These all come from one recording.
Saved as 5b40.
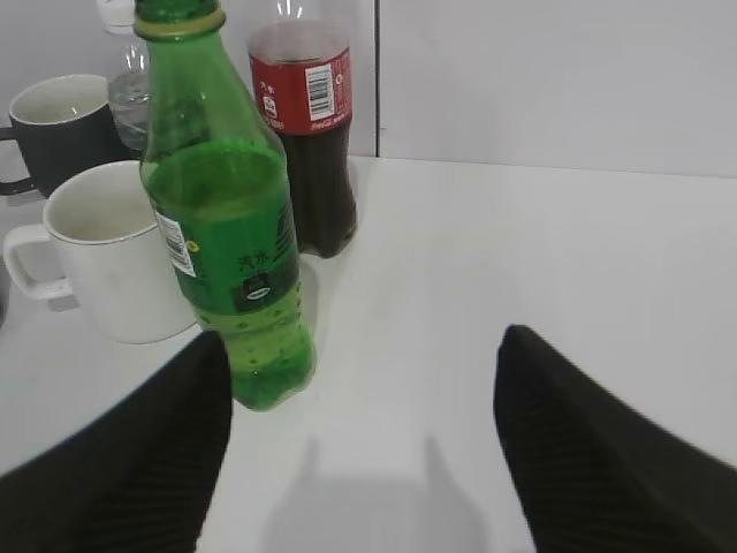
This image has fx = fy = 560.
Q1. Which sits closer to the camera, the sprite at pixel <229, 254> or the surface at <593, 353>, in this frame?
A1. The sprite at pixel <229, 254>

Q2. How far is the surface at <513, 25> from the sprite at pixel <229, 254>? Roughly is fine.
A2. 30 centimeters

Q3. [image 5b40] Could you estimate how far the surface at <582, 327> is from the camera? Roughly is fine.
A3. 37 centimeters

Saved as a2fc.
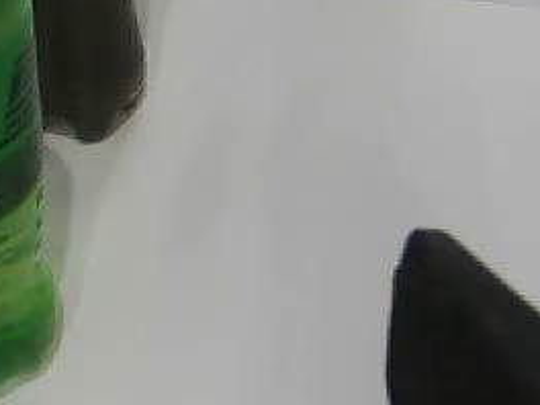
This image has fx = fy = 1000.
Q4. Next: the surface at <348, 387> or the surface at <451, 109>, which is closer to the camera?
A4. The surface at <348, 387>

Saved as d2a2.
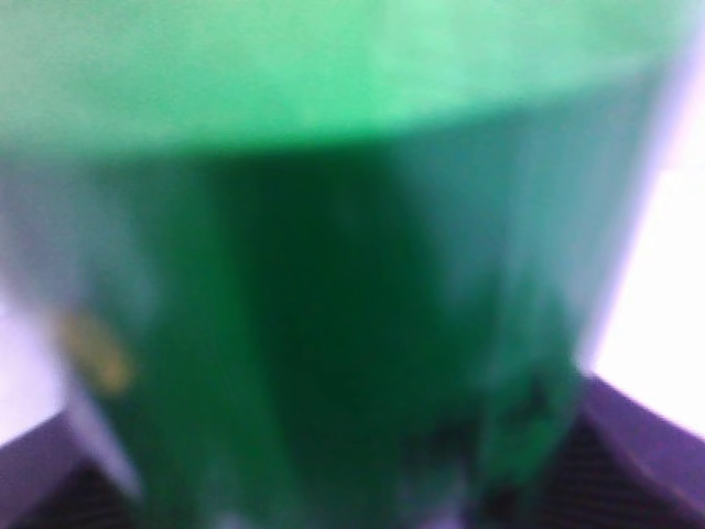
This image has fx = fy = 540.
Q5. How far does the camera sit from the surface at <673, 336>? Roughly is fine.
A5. 18 centimeters

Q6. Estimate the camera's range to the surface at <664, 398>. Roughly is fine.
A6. 16 centimeters

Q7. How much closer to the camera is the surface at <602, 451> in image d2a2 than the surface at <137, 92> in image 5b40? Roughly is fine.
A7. 28 centimeters

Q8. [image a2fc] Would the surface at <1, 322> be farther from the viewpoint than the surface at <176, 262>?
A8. No

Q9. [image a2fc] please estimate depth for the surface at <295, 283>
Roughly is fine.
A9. 34 centimeters

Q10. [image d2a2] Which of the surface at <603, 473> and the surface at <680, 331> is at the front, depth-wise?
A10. The surface at <603, 473>

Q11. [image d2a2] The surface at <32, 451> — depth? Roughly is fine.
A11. 7 centimeters

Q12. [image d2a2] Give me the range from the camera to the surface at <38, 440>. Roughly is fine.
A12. 8 centimeters

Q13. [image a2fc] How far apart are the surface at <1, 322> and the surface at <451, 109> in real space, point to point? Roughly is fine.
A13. 20 centimeters

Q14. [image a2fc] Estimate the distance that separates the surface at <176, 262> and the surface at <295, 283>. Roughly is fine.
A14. 4 centimeters

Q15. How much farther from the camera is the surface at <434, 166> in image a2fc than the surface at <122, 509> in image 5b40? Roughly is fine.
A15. 31 centimeters

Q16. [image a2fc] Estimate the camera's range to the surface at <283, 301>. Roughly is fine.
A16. 34 centimeters

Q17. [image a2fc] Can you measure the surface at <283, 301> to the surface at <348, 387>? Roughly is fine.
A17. 4 centimeters

